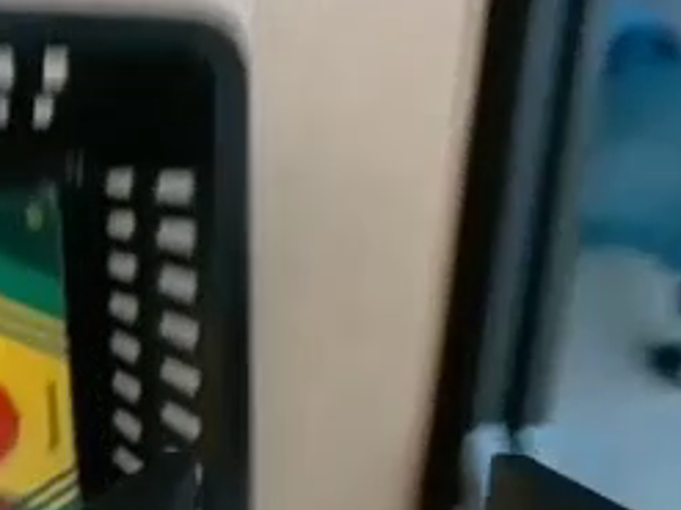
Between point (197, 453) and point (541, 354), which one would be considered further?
point (541, 354)

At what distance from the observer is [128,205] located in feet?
0.438

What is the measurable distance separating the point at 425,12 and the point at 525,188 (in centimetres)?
4.3

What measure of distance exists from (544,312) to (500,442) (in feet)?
0.102

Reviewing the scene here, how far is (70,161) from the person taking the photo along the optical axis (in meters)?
0.142

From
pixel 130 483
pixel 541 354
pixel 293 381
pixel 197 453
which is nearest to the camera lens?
pixel 130 483

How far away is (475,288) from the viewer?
0.659 feet

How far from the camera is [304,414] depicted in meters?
0.188

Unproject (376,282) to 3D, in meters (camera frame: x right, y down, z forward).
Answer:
(0.007, 0.006, 0.192)

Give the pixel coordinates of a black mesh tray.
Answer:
[194,164]

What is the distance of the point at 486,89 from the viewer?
20.0 centimetres

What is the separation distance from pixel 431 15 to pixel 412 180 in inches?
1.33

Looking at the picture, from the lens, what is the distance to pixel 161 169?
12.7 cm

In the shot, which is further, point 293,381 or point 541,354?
point 541,354

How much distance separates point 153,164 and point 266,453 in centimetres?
7.9

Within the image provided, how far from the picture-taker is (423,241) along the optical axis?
0.644ft

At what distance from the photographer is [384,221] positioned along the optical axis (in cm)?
19.1

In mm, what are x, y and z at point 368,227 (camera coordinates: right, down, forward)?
(5, -5, 190)
